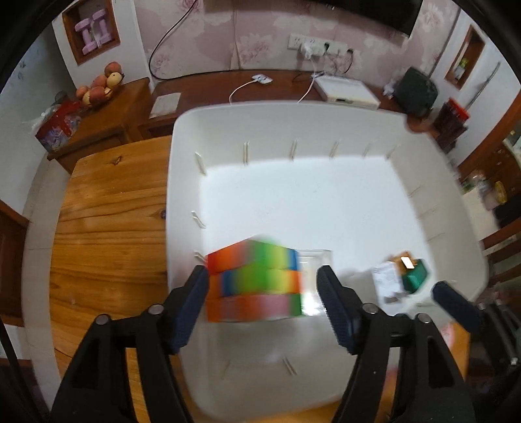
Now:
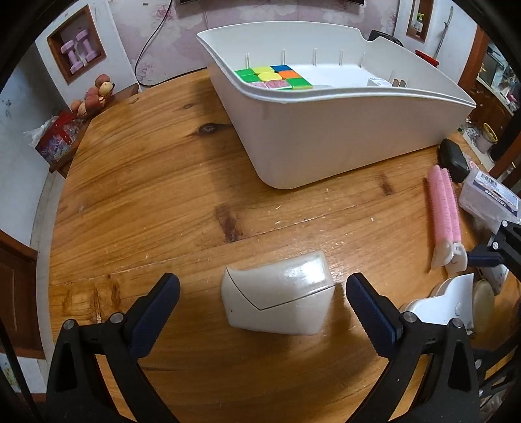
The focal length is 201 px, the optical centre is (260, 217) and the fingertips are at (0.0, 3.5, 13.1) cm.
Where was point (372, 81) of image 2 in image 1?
[377, 281]
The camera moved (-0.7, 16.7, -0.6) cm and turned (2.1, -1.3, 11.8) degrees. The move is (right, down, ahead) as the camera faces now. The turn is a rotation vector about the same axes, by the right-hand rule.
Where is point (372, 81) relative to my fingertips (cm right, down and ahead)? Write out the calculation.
Match in image 1: (377, 281)
Lens distortion: too large to triangulate
Estimated depth: about 14.1 cm
Right of the camera: about 11.0 cm
Down from the camera: about -13.5 cm
Offset = (right, down, depth) - fingertips = (11.0, -13.5, 14.1) - (0.0, 3.5, 13.1) = (11.0, -17.0, 1.0) cm
If I closed now, would that point be between the fingertips? no
